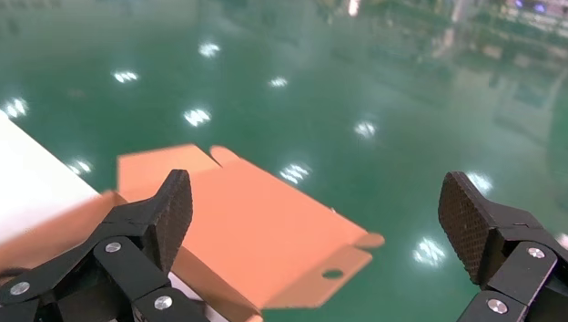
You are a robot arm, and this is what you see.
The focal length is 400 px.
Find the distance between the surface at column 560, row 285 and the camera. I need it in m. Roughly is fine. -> about 0.09 meters
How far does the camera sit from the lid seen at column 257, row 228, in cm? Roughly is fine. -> about 47 centimeters
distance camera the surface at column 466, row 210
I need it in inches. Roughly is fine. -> about 5 inches
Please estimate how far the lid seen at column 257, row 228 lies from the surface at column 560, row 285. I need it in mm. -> about 397 millimeters
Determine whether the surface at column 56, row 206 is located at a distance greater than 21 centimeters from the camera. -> yes
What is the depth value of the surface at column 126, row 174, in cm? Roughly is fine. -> about 48 centimeters
